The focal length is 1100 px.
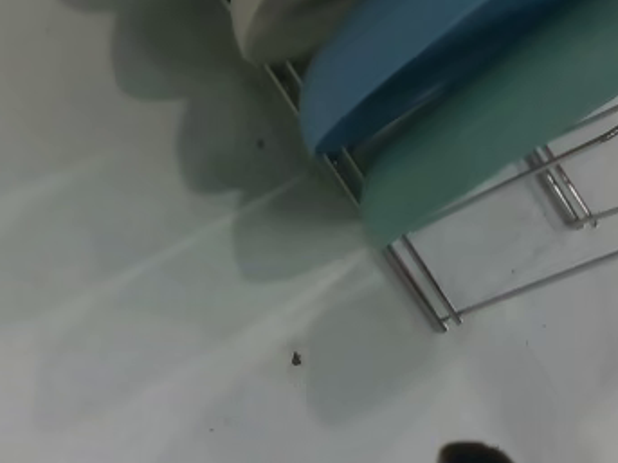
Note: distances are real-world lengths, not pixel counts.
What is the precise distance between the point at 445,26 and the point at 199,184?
0.141 metres

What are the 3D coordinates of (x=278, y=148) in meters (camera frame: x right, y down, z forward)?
(-0.011, -0.030, 0.401)

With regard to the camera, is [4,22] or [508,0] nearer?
[508,0]

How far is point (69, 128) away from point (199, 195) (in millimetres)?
50

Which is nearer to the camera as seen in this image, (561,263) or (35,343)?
(35,343)

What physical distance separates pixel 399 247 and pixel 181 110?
95 millimetres

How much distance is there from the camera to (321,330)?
39.0 centimetres

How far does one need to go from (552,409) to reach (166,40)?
0.203 m

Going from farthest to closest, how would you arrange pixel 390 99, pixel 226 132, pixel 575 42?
1. pixel 226 132
2. pixel 390 99
3. pixel 575 42

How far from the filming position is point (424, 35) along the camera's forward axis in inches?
10.59

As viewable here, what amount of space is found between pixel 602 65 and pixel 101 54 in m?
0.186

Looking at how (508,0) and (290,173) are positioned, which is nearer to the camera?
(508,0)

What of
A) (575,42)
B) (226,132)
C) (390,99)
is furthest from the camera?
(226,132)

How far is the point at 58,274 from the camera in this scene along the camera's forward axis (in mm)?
350

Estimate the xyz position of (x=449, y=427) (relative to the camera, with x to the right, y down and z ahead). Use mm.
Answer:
(51, 72, 407)

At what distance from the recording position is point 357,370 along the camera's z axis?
0.393 meters

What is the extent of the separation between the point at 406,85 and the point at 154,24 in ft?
0.358

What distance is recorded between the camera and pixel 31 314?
1.123 ft

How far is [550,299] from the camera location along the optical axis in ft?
1.463

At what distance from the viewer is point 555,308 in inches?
17.55

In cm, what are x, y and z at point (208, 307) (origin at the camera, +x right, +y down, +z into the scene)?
(-3.4, 2.6, 37.2)

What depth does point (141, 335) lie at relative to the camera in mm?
357

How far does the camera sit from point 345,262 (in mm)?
402
